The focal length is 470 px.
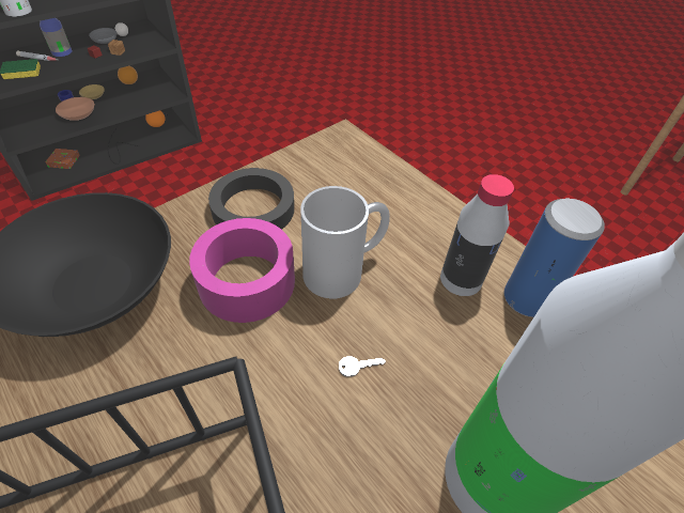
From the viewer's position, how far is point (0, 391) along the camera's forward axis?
0.441 metres

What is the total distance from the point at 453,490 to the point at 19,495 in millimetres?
349

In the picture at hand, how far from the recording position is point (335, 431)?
0.430 meters

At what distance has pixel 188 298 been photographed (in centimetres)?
51.6

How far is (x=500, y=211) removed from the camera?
1.463 feet

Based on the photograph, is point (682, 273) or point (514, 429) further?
point (514, 429)

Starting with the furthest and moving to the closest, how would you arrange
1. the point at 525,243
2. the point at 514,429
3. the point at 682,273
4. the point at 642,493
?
the point at 525,243 → the point at 642,493 → the point at 514,429 → the point at 682,273

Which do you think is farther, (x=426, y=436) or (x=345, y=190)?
(x=345, y=190)

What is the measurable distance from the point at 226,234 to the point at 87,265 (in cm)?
16.5

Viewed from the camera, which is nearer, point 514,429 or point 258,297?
point 514,429

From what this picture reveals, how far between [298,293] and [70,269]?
25.8 centimetres

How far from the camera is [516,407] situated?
266 mm

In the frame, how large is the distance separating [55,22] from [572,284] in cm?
180.6

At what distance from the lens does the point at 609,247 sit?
5.456 ft

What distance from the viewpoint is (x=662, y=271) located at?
191 millimetres

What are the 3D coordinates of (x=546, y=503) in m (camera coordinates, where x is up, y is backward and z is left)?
(-0.159, -0.303, -0.131)

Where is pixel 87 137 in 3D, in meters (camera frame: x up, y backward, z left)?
(0.482, -1.913, 1.032)

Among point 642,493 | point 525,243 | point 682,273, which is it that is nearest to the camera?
point 682,273

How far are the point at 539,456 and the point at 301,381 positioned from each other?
0.246 metres

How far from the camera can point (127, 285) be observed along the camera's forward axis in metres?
0.519

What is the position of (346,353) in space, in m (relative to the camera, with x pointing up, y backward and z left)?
(-0.099, -0.482, -0.005)

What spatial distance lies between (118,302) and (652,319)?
18.91 inches

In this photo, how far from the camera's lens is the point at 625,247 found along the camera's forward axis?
1666mm
